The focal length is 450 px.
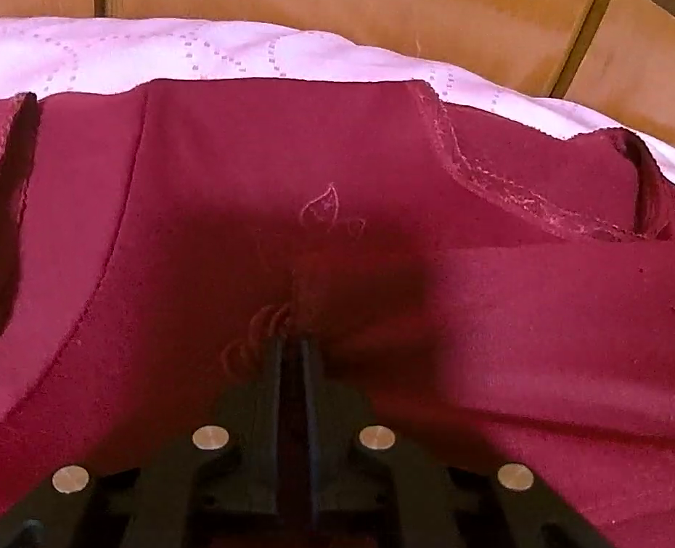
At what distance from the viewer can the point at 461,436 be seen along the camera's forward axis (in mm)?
106

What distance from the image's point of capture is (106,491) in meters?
0.066

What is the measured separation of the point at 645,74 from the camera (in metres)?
0.312

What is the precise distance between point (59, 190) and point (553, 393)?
0.521 ft

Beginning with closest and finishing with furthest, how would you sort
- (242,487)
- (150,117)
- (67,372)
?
(242,487), (67,372), (150,117)

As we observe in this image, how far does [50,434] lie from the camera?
0.276ft

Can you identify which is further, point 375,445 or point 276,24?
point 276,24

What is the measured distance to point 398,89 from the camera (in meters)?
0.196

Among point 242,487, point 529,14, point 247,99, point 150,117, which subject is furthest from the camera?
point 529,14

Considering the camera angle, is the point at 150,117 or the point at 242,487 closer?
the point at 242,487

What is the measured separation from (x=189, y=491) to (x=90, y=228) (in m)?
0.087

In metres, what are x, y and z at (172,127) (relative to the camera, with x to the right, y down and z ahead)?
(-0.059, -0.052, 0.147)

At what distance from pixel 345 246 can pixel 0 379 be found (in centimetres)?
10.9

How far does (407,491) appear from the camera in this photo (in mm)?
66

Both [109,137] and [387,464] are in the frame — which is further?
[109,137]

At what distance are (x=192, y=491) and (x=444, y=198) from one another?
0.137 metres

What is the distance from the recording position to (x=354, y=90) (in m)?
0.191

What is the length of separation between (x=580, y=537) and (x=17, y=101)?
0.199m

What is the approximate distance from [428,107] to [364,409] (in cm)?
15.0

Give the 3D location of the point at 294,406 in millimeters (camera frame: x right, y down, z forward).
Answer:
(-9, 30, 98)

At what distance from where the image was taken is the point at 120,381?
98mm

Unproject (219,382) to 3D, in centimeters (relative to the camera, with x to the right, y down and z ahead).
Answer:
(-2.8, 2.7, 10.5)

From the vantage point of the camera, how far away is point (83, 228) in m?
0.116
